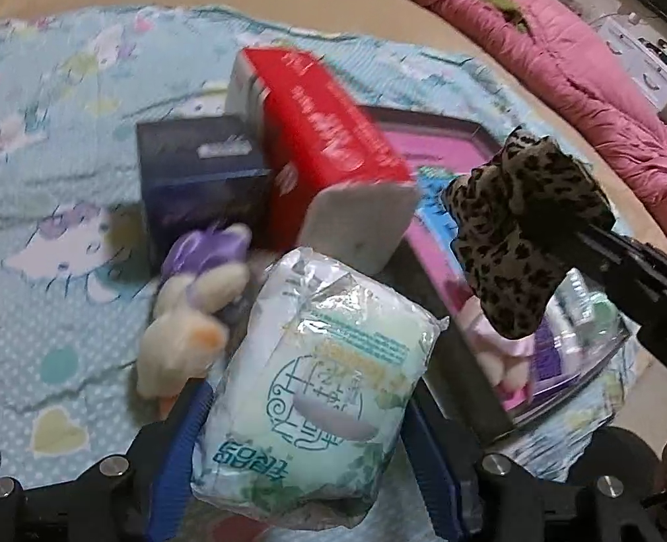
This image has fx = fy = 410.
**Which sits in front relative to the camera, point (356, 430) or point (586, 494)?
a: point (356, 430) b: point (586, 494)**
b

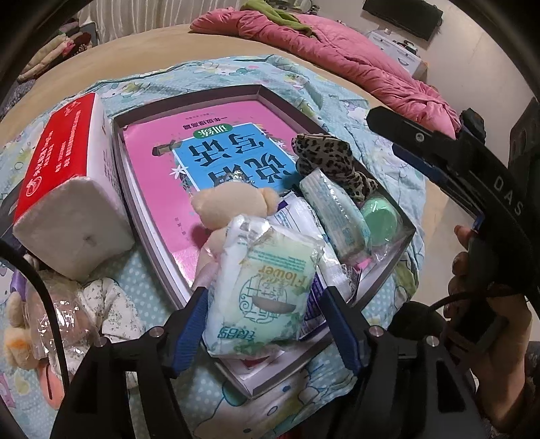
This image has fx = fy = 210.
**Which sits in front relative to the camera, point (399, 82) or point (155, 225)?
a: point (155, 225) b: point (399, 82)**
a

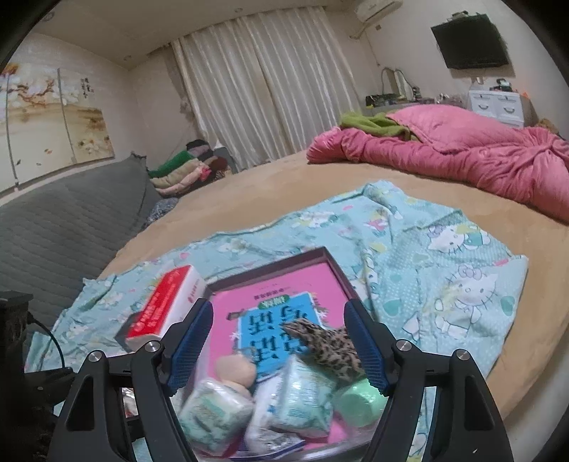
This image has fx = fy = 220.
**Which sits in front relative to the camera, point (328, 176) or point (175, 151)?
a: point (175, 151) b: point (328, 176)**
b

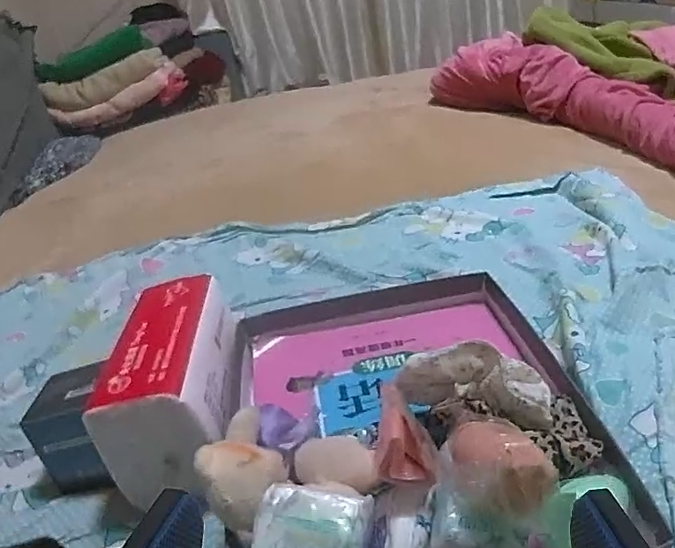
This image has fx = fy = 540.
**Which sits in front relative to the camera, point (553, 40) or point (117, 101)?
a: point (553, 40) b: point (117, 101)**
a

